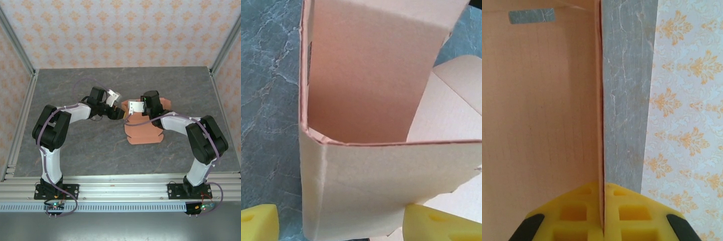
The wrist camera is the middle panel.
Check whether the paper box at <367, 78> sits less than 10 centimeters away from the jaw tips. yep
